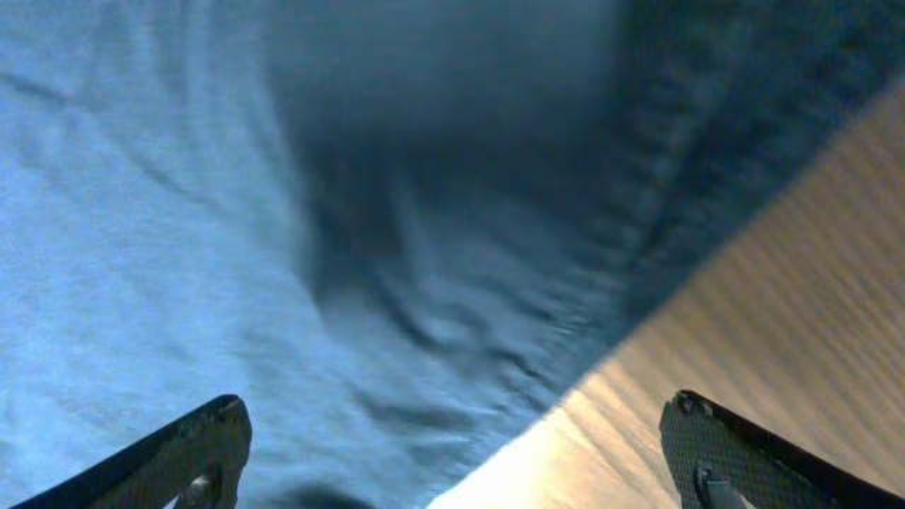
Aligning the claw with the garment @ (362,204) in the tool frame takes 2.2 cm to the left and 3.3 cm up.
In the pointing direction, the distance still to close between the jaws and the garment @ (362,204) is 3.7 cm.
